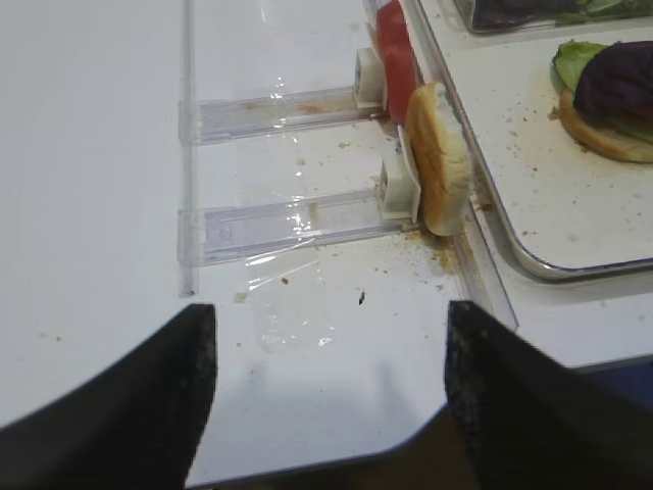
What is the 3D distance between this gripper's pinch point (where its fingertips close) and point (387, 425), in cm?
16.1

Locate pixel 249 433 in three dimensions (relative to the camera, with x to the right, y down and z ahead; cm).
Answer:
(-4.0, 10.9, 25.9)

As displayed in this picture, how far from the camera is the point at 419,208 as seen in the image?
1.010 ft

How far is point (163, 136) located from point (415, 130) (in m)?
0.193

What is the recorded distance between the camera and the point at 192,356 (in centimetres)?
10.1

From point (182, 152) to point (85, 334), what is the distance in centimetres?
14.1

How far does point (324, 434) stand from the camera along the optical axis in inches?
10.16

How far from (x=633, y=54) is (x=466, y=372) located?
0.313 metres

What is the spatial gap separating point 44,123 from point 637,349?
427 millimetres

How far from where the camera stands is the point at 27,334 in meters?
0.293

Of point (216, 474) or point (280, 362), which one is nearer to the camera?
point (216, 474)

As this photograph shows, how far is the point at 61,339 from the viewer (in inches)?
11.43

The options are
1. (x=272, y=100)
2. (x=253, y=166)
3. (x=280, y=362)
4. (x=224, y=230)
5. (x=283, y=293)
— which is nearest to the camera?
(x=280, y=362)

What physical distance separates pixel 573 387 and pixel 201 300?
250mm

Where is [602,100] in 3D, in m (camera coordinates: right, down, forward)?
(0.177, -0.078, 0.324)

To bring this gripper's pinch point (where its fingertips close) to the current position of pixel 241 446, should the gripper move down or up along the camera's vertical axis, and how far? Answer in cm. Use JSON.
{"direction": "down", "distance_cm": 8.6}

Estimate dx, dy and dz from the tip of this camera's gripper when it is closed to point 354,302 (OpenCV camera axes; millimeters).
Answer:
(15, 20, 176)

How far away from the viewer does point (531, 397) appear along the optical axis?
76 millimetres

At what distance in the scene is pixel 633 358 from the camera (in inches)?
10.82

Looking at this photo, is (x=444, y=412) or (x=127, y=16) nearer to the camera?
(x=444, y=412)

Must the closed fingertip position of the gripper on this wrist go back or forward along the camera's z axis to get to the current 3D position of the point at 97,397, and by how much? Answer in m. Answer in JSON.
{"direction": "back", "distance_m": 0.044}

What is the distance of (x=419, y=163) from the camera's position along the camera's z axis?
0.955ft

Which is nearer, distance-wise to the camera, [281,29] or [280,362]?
[280,362]

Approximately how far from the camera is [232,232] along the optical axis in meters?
0.326

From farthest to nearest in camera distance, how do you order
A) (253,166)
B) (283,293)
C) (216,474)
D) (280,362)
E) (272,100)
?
(272,100) > (253,166) > (283,293) > (280,362) > (216,474)

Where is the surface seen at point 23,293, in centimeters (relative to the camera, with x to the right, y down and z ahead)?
(-18.5, 4.4, 30.7)

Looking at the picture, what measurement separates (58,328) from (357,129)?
23.6 centimetres
